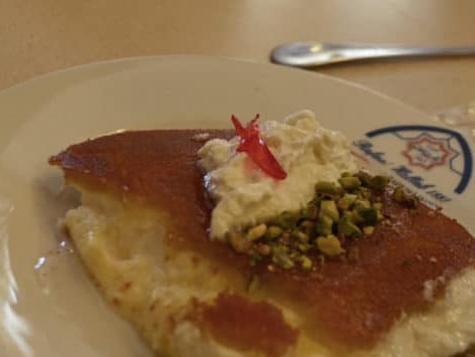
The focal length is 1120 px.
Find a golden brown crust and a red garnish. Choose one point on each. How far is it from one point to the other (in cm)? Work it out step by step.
Golden brown crust: at (315, 293), depth ≈ 29.8 cm
Red garnish: at (257, 148), depth ≈ 33.2 cm
Difference across the image ≈ 4.5 cm
Depth difference = 33.2 - 29.8 = 3.4 cm
Straight-line distance = √(difference across the image² + depth difference²) = √(4.5² + 3.4²) = 5.6 cm
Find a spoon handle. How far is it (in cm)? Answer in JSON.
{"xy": [366, 51], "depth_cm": 47.2}
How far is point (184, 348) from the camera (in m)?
0.291
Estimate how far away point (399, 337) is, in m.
0.302
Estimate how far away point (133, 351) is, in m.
0.299
